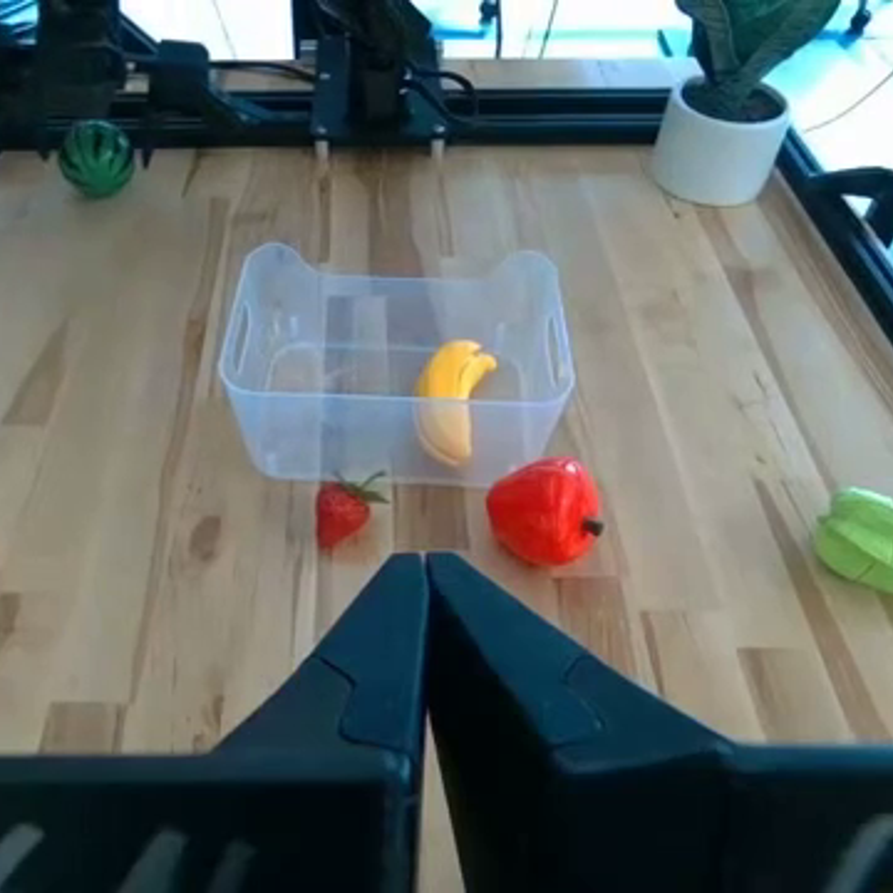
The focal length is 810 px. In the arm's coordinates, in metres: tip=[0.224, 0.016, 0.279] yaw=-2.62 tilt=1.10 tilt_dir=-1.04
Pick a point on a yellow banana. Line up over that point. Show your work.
Yellow banana: pixel (457, 368)
Spot straight below the gripper: below the image
Error right in the image ~ 0.049 m
Error up in the image ~ 0.311 m
Image right, in the arm's axes = (cos(yaw), sin(yaw)) = (cos(-2.62), sin(-2.62)) = (-0.867, -0.498)
Image up, in the arm's axes = (-sin(yaw), cos(yaw)) = (0.498, -0.867)
Move = error right * image right + error up * image up = 0.049 * (-0.867, -0.498) + 0.311 * (0.498, -0.867) = (0.112, -0.294) m
New position = tip + move = (0.224, 0.016) + (0.112, -0.294) = (0.336, -0.278) m
Distance to move = sqrt(0.112**2 + (-0.294)**2) = 0.315 m
Lined up to begin with (within 0.02 m)? 0.315 >= 0.02, so no
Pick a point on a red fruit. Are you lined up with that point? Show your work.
Red fruit: pixel (542, 499)
Spot straight below the gripper: below the image
Error right in the image ~ 0.086 m
Error up in the image ~ 0.214 m
Image right, in the arm's axes = (cos(yaw), sin(yaw)) = (cos(-2.62), sin(-2.62)) = (-0.867, -0.498)
Image up, in the arm's axes = (-sin(yaw), cos(yaw)) = (0.498, -0.867)
Move = error right * image right + error up * image up = 0.086 * (-0.867, -0.498) + 0.214 * (0.498, -0.867) = (0.032, -0.228) m
New position = tip + move = (0.224, 0.016) + (0.032, -0.228) = (0.256, -0.212) m
Distance to move = sqrt(0.032**2 + (-0.228)**2) = 0.230 m
Lined up (within 0.02 m)? 0.230 >= 0.02, so no
